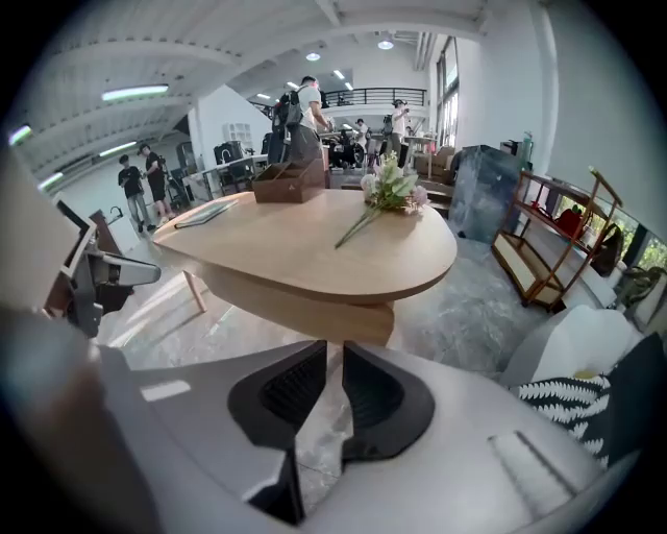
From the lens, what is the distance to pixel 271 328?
0.59 metres

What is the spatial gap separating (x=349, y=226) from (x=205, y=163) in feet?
15.24

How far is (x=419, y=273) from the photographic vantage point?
0.558 ft

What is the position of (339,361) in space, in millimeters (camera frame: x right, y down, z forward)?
(12, 331, 483)

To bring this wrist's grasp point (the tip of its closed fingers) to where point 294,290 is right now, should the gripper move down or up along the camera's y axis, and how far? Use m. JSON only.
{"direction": "up", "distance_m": 0.024}

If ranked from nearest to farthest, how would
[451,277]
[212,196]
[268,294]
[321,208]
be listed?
[268,294] < [321,208] < [451,277] < [212,196]

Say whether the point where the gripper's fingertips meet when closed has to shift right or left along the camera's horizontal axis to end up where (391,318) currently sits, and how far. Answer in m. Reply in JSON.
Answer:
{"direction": "right", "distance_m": 0.068}

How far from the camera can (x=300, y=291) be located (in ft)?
0.54

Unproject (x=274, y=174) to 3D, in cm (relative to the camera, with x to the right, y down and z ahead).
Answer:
(-21.5, -31.4, 49.0)

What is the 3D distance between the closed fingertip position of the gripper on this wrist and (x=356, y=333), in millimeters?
97

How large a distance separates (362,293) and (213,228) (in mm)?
389

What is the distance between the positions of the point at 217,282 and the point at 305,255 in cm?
17.4

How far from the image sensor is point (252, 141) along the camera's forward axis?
349.7 centimetres

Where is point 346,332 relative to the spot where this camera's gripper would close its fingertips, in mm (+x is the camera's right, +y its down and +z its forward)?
(21, 36, 89)

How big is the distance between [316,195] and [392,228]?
315 mm

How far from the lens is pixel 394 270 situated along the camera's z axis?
6.94 inches

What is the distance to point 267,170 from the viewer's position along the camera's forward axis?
476 millimetres

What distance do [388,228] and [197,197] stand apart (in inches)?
185.51

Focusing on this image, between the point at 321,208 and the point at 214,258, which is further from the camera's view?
the point at 321,208

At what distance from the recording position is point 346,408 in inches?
14.32

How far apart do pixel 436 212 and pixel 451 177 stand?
8.054 feet

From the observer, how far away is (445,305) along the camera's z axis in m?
0.64

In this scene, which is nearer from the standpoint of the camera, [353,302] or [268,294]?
[353,302]

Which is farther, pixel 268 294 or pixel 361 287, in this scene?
pixel 268 294

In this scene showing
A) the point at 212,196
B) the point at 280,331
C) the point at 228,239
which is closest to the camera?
the point at 228,239

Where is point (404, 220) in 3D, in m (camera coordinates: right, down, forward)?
(0.140, -0.088, 0.297)

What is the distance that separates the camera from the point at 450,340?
1.635ft
